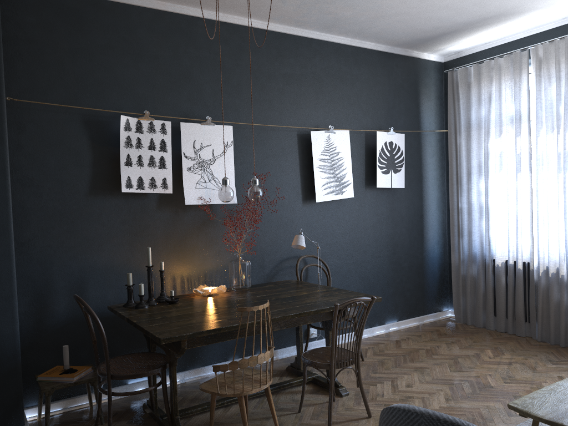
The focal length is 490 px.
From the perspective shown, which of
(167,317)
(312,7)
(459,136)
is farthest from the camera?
(459,136)

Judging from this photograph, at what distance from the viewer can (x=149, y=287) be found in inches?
137

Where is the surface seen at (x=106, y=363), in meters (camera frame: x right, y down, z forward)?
(-1.02, 0.82, 2.82)

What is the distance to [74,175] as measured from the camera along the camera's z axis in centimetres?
351

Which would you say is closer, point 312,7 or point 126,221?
point 126,221

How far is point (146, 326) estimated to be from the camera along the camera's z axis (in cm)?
286

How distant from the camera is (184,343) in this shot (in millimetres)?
2823

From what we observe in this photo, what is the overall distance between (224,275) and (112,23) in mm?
2133

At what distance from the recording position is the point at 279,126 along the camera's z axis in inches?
170

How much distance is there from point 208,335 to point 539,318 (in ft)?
10.8

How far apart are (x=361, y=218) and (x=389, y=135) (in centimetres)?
91

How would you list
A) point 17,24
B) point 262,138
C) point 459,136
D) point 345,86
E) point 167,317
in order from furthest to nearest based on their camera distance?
point 459,136 > point 345,86 > point 262,138 > point 17,24 > point 167,317

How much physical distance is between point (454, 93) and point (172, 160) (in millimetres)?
3214

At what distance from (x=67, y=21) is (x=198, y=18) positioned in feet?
3.33

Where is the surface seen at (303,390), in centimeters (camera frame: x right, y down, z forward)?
(13, 113, 328)

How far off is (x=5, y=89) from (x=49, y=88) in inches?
10.6

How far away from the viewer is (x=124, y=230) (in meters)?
3.71

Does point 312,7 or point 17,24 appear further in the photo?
point 312,7

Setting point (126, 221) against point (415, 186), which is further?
point (415, 186)

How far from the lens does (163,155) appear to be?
3.77 meters

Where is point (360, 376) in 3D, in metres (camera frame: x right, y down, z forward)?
(0.49, 1.00, 3.16)

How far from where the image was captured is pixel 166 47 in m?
3.86

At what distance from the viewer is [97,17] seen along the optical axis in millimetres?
3580
